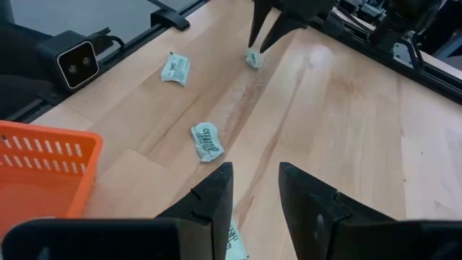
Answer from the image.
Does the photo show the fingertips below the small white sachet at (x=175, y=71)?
yes
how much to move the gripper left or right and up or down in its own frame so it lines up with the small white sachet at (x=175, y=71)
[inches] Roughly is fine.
left by 3 inches / up by 1 inch
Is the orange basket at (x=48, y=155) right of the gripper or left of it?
left
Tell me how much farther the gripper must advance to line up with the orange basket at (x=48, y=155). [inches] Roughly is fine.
about 3 inches
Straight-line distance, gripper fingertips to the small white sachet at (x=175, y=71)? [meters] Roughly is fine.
about 0.25 meters
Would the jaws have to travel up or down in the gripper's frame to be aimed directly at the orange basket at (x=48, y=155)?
down
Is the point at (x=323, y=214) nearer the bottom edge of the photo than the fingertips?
yes
